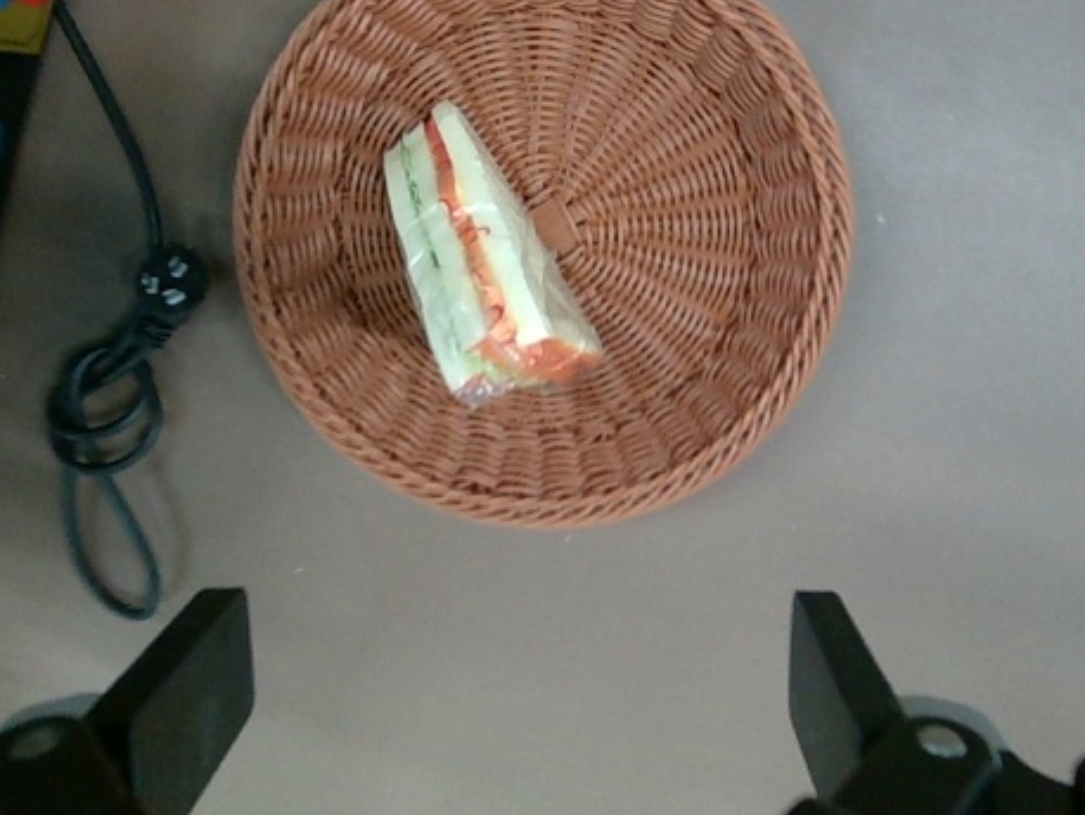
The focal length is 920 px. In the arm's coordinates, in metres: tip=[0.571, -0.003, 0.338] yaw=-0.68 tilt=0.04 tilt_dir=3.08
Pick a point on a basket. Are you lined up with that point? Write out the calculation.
Basket: pixel (745, 332)
Going straight down, the gripper lands at: (587, 294)
Offset right in the image: about 0.081 m
Offset up in the image: about -0.019 m
Image right, in the arm's axes = (cos(yaw), sin(yaw)) = (cos(-0.68), sin(-0.68)) = (0.778, -0.629)
Image up, in the arm's axes = (-sin(yaw), cos(yaw)) = (0.629, 0.778)
Move = offset right * image right + offset up * image up = 0.081 * (0.778, -0.629) + (-0.019) * (0.629, 0.778) = (0.051, -0.066) m
New position = tip + move = (0.571, -0.003) + (0.051, -0.066) = (0.622, -0.069) m
Length of the move = sqrt(0.051^2 + (-0.066)^2) = 0.083 m
Lined up (within 0.02 m)? 0.083 >= 0.02, so no
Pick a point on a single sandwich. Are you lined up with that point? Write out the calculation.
Single sandwich: pixel (477, 261)
Going straight down, the gripper lands at: (587, 294)
Offset right in the image: about -0.044 m
Offset up in the image: about 0.029 m
Image right, in the arm's axes = (cos(yaw), sin(yaw)) = (cos(-0.68), sin(-0.68)) = (0.778, -0.629)
Image up, in the arm's axes = (-sin(yaw), cos(yaw)) = (0.629, 0.778)
Move = offset right * image right + offset up * image up = -0.044 * (0.778, -0.629) + 0.029 * (0.629, 0.778) = (-0.016, 0.050) m
New position = tip + move = (0.571, -0.003) + (-0.016, 0.050) = (0.555, 0.047) m
Length of the move = sqrt((-0.016)^2 + 0.050^2) = 0.052 m
Lined up (within 0.02 m)? 0.052 >= 0.02, so no
